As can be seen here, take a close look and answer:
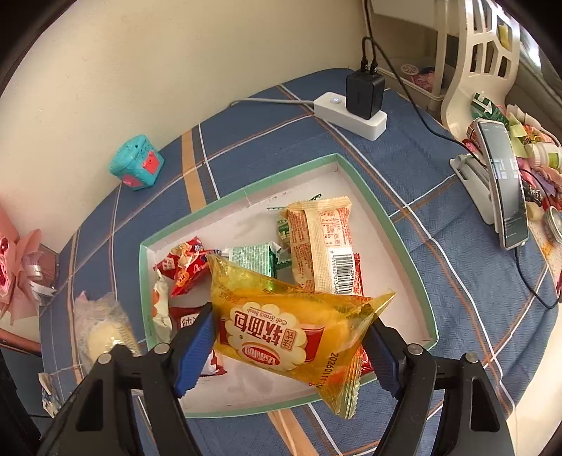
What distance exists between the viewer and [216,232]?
0.871 feet

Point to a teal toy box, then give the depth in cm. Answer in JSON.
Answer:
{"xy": [137, 163], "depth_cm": 29.8}

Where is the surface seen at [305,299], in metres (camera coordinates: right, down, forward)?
(0.010, 0.025, 0.101)

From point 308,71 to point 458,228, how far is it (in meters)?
0.461

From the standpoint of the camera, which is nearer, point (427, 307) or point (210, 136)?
point (427, 307)

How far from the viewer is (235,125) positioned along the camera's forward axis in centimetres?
35.0

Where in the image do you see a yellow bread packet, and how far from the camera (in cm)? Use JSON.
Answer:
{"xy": [281, 326], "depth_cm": 9.5}

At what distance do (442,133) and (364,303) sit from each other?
0.353 m

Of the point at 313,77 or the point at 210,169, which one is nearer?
the point at 210,169

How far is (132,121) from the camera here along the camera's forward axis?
31.0cm

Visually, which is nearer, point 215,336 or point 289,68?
point 215,336

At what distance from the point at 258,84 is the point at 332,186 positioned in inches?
12.99

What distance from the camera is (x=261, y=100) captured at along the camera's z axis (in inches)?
14.13

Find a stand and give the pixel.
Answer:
[475, 186]

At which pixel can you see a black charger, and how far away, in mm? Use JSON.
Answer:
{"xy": [355, 109], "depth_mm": 249}

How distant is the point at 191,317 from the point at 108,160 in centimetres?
43.4

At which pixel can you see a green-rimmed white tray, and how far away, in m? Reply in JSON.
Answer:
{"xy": [411, 269], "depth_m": 0.176}

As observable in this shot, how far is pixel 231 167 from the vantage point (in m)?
0.303

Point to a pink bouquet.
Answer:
(18, 274)

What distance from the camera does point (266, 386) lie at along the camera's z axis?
0.186 meters

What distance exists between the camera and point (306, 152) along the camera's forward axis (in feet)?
0.934

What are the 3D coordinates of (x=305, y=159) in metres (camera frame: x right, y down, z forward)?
(0.029, -0.121, 0.280)

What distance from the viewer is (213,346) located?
103 mm
